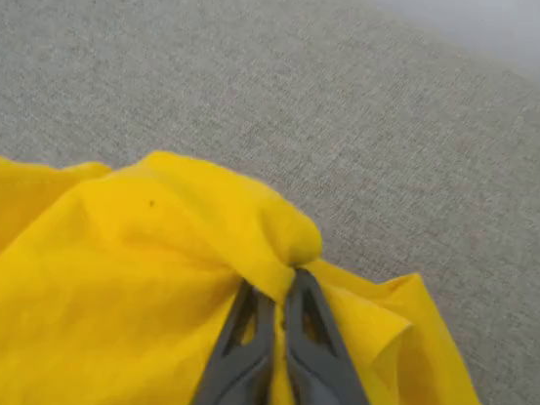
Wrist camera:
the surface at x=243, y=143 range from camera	0.219 metres.
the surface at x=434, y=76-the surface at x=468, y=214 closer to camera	The surface at x=468, y=214.
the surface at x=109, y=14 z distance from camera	0.265 metres.
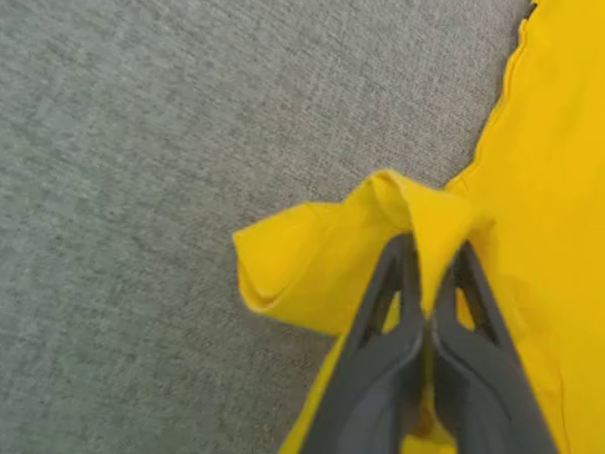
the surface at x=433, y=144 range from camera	0.178 metres.
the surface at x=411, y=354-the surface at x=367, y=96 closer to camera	The surface at x=411, y=354.
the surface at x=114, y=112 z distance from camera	0.138 metres.
